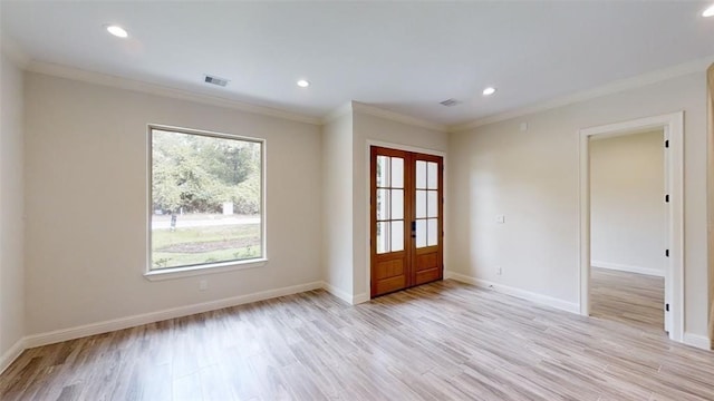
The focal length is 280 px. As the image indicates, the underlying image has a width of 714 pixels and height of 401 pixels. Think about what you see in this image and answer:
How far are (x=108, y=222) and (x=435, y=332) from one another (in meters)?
3.81

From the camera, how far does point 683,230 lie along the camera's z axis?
2883 mm

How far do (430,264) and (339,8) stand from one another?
4.12m

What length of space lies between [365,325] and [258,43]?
122 inches

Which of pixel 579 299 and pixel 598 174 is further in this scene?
pixel 598 174

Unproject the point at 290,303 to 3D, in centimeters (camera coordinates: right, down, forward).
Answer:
(-93, 145, 399)

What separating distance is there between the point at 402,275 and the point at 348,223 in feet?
4.35

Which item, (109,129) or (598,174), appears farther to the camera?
(598,174)

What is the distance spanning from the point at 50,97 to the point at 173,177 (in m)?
1.30

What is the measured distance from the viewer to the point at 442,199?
5.19 metres

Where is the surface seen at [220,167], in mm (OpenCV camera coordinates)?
(-1905, -459, 3967)

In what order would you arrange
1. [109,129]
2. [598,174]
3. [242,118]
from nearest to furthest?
[109,129]
[242,118]
[598,174]

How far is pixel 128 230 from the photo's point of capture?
10.7ft

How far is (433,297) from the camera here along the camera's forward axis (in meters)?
4.22

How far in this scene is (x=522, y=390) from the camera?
2158mm

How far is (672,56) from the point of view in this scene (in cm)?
270

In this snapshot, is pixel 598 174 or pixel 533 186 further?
pixel 598 174

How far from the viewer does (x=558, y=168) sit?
386cm

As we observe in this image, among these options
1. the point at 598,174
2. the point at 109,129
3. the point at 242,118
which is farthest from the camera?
the point at 598,174

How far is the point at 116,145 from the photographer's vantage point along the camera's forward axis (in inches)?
126

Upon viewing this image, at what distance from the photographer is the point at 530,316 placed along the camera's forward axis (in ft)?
11.5

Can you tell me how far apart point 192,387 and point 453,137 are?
16.5 feet

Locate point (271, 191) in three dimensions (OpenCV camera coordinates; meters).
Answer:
(-1.28, -0.14, 4.26)
